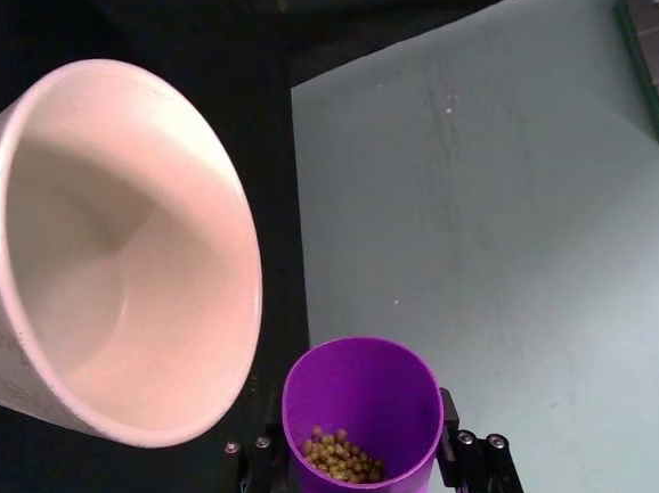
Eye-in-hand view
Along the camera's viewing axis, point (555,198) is sixty-nine centimetres out.
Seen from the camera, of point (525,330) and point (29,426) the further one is point (525,330).
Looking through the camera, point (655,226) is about sixty-four centimetres away.
